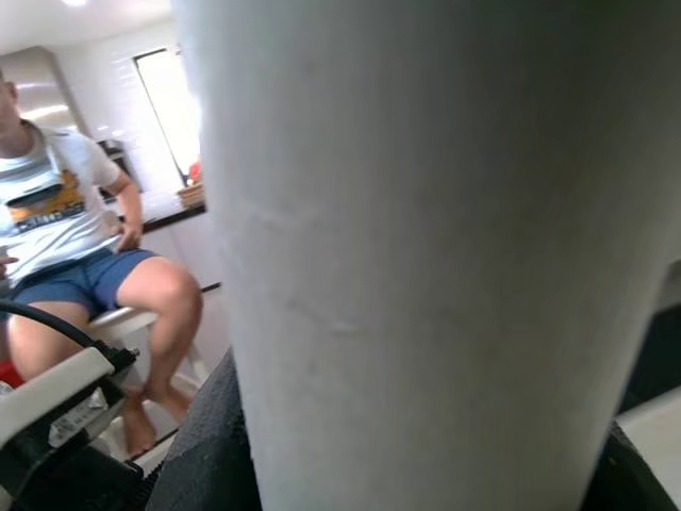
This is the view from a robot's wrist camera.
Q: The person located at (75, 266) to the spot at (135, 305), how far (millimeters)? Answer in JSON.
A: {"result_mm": 216}
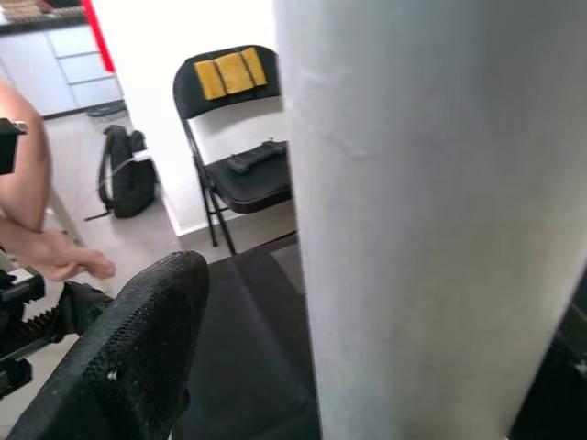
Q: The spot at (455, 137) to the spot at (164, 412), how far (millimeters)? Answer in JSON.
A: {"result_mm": 65}
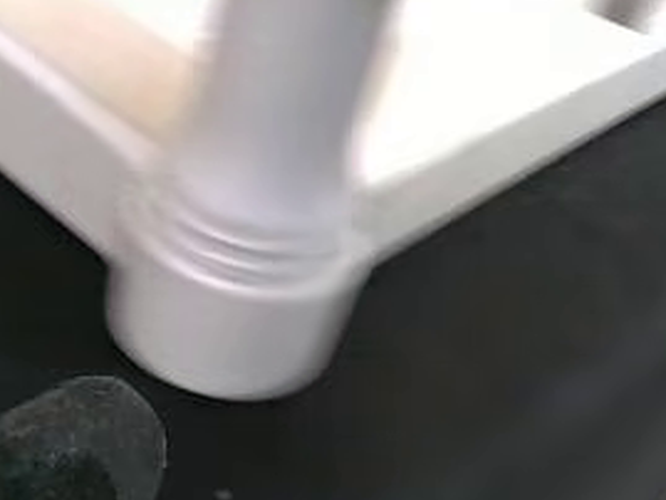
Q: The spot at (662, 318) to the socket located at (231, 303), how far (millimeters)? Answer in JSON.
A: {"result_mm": 185}
